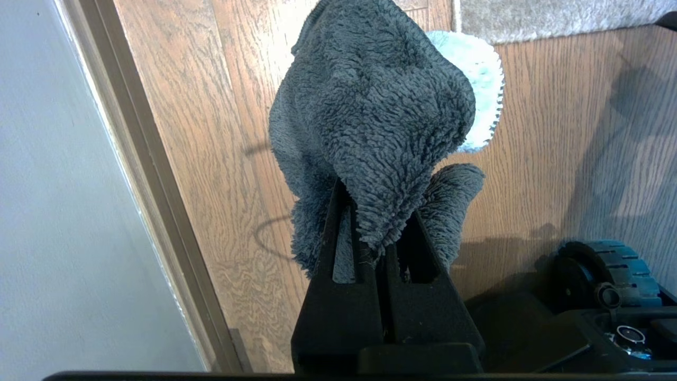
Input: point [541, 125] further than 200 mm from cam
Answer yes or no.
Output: Yes.
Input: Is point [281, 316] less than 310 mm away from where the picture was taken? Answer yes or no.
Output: No.
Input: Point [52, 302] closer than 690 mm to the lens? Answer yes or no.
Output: Yes.
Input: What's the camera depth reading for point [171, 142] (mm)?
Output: About 482 mm.
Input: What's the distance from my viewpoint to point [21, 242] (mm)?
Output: About 291 mm.
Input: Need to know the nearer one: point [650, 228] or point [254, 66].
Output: Point [254, 66].
